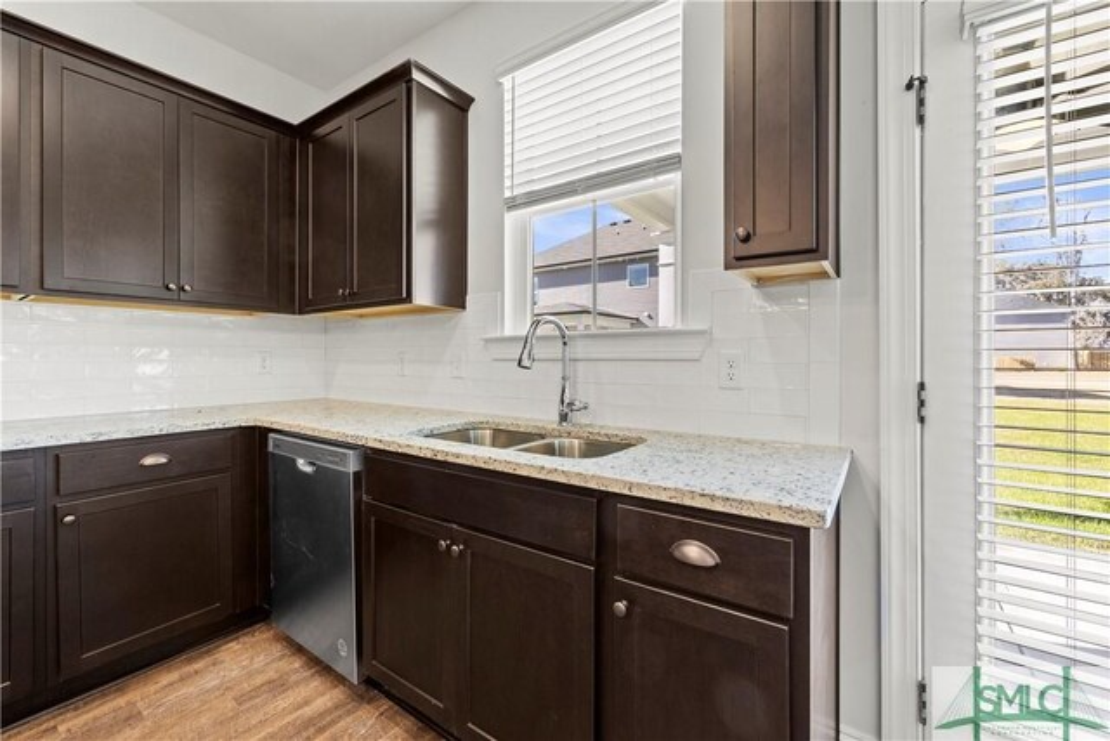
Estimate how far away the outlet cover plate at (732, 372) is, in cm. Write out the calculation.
Endpoints: (732, 350), (730, 389)
Physical size ≈ 13.0 cm
Apparent size = √((732 - 730)² + (389 - 350)²) = 39 px
Focal length ≈ 490 px
Depth = focal length · physical size / apparent size = 490 · 13.0 / 39 = 163.3 cm
